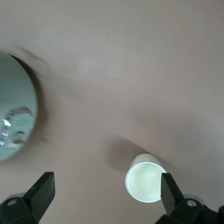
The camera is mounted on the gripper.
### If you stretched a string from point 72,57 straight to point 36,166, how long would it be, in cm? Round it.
~27 cm

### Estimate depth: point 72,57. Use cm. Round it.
~40 cm

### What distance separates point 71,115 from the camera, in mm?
~414 mm

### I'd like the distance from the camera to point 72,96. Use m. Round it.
~0.41 m

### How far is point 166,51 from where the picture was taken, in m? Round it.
~0.37 m

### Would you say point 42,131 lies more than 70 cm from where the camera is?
No

